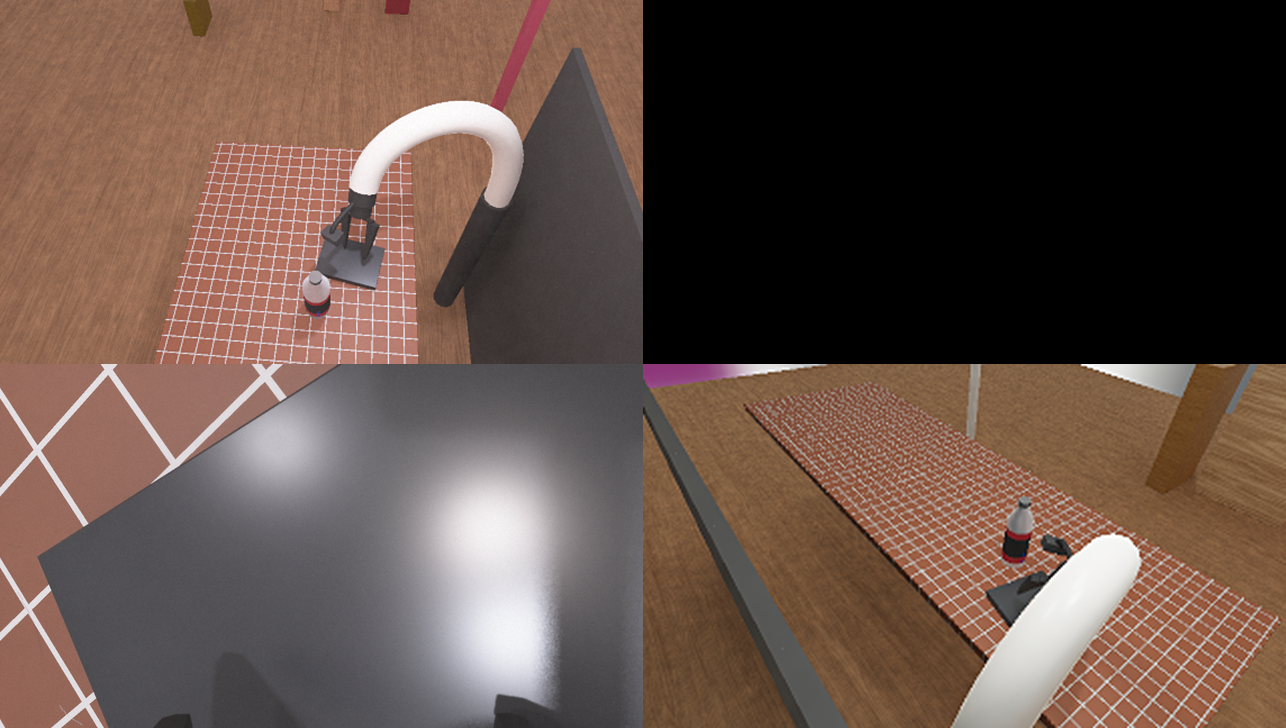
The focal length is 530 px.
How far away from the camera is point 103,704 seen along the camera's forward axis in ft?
0.499

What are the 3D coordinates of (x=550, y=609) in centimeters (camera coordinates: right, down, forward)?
(4.8, 1.3, 11.1)

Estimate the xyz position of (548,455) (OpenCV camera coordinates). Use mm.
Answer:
(47, -18, 109)

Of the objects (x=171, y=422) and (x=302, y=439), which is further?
(x=171, y=422)

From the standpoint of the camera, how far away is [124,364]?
167 millimetres

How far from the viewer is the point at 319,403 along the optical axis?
4.92 inches

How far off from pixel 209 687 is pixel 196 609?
0.068 feet

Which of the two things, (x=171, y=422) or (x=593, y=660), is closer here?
(x=593, y=660)

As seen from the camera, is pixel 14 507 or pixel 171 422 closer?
pixel 171 422

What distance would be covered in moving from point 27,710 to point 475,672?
0.160m

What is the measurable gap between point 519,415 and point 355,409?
0.117 ft

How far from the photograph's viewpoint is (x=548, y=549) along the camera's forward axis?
11.0 centimetres

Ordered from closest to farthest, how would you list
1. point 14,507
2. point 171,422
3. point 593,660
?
point 593,660 → point 171,422 → point 14,507

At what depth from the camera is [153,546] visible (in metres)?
0.143

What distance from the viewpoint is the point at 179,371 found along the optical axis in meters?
0.161

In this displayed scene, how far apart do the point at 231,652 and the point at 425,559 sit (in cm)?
5.5

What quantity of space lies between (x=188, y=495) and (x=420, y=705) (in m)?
0.077

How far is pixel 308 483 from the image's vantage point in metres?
0.127

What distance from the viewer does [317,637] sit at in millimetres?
129

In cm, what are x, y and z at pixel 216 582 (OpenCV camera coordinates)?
(-2.7, 0.9, 13.7)

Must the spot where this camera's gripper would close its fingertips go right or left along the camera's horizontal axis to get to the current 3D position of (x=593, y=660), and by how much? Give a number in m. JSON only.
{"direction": "right", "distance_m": 0.051}

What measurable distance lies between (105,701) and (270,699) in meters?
0.052

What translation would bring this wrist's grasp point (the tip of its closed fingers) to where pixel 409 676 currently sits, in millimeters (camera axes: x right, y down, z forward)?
(16, -7, 11)

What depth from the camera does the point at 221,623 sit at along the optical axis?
0.137 m

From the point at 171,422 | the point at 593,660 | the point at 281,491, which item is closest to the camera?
the point at 593,660

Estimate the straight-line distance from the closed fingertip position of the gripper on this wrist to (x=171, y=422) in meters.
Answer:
0.103
